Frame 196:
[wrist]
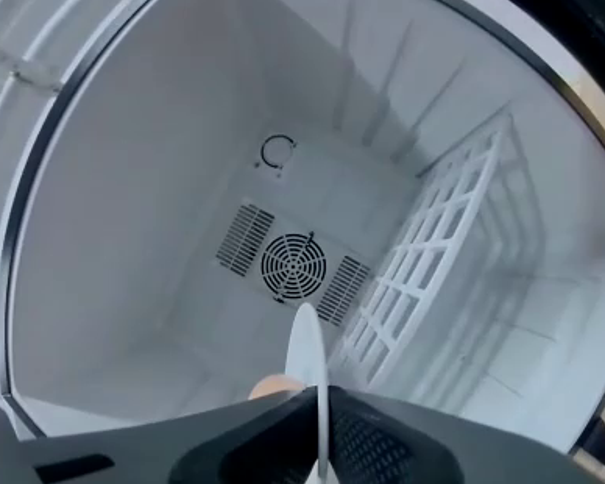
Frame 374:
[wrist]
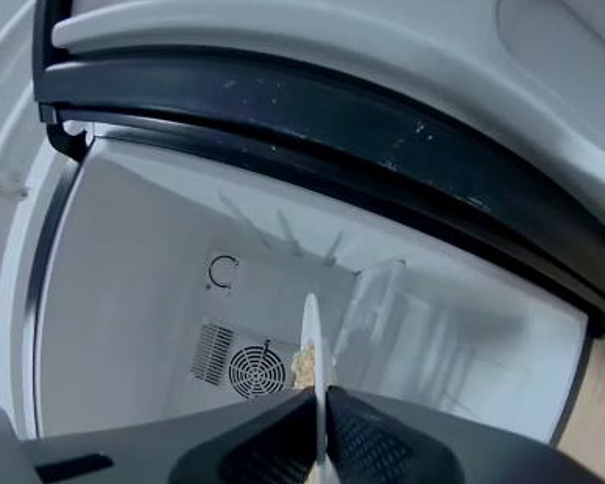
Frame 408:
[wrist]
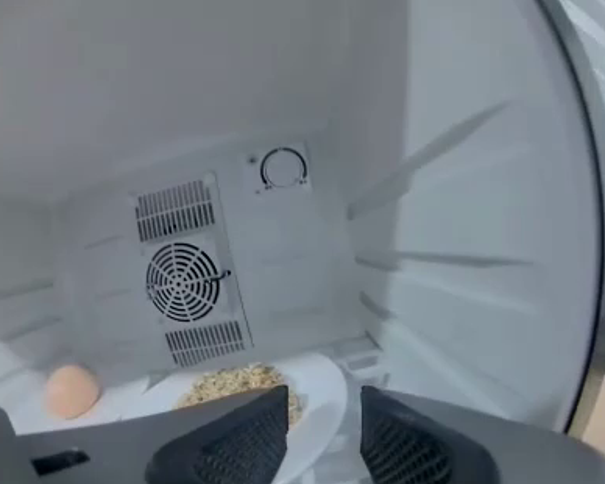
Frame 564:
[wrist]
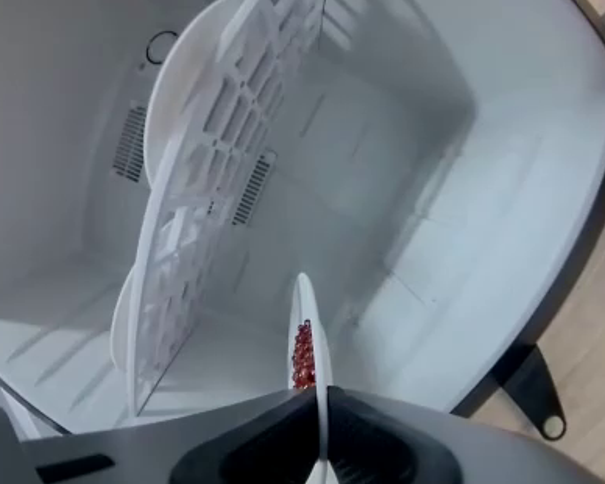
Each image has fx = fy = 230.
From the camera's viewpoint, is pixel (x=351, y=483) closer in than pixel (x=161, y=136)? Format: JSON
{"result": true}
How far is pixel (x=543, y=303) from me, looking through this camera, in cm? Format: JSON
{"result_cm": 7.8}
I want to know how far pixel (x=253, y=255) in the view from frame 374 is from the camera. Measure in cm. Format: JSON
{"result_cm": 33.2}
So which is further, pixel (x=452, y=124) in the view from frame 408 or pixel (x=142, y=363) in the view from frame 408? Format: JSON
{"result": "pixel (x=142, y=363) in the view from frame 408"}
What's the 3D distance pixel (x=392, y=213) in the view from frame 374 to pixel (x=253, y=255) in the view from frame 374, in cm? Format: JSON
{"result_cm": 24.2}
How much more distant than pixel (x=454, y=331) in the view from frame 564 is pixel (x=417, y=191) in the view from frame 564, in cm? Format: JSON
{"result_cm": 11.5}
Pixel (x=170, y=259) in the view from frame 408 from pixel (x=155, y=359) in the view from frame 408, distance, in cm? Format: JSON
{"result_cm": 12.2}
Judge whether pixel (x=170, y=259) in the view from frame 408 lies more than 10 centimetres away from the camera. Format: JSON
{"result": true}
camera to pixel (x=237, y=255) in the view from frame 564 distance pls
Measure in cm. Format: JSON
{"result_cm": 29.3}
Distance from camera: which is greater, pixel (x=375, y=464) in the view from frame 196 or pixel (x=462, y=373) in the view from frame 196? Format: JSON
{"result": "pixel (x=462, y=373) in the view from frame 196"}
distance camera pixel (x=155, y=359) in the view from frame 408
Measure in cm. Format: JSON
{"result_cm": 23.3}
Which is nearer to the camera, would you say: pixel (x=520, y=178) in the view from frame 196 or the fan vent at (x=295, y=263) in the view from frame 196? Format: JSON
{"result": "pixel (x=520, y=178) in the view from frame 196"}
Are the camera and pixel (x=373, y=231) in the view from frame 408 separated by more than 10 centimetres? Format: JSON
{"result": true}
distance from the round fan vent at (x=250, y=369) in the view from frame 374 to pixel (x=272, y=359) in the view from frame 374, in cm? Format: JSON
{"result_cm": 3.5}
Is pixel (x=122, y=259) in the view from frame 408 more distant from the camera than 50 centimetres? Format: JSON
{"result": false}
